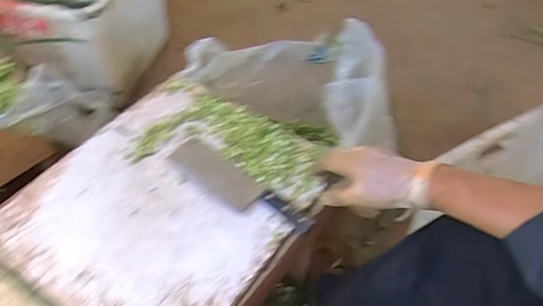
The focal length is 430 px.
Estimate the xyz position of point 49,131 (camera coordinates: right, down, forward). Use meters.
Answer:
(-0.470, -0.047, 0.919)

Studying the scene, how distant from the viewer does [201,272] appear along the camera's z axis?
2.011ft

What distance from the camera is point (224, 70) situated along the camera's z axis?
99.5 centimetres

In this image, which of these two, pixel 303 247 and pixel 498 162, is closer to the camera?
pixel 303 247

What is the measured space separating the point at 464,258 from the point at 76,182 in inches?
22.62

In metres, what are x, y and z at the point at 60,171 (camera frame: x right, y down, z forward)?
(-0.346, 0.031, 0.712)

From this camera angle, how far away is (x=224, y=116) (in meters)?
0.799

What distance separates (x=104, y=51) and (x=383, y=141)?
0.738m

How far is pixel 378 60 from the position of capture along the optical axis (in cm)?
91.8

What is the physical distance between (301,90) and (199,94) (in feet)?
1.080

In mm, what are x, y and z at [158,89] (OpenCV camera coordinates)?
(-226, -127, 870)

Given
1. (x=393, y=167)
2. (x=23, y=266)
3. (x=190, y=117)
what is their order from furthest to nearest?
(x=190, y=117) > (x=23, y=266) > (x=393, y=167)

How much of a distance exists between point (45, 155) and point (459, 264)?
823 millimetres

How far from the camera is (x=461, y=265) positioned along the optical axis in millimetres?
509

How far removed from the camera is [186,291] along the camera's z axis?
0.597 m

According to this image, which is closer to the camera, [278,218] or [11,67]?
[278,218]

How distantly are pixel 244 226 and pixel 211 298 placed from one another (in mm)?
119

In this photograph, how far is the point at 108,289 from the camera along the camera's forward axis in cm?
60.3

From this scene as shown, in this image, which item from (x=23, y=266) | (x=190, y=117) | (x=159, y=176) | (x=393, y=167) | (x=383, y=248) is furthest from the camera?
(x=383, y=248)

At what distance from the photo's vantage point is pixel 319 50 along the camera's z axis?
3.410 ft

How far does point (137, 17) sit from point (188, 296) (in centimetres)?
86.4

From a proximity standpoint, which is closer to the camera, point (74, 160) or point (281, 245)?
point (281, 245)

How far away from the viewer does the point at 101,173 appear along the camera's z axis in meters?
0.702
